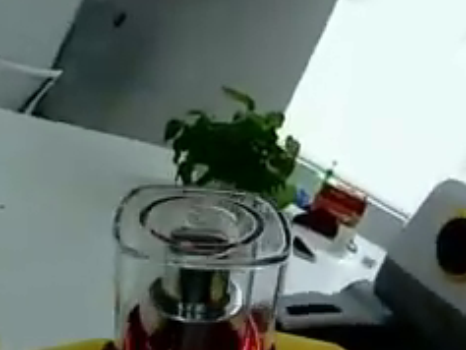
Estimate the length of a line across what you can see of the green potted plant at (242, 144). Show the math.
Real size ≈ 36.6 cm
Edges: (166, 124), (295, 159)
Size in pixels = sqrt((295 - 166)^2 + (159 - 124)^2) = 134 px
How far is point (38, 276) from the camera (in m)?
0.521
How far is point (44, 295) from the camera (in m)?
0.486
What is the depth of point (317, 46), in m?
2.604
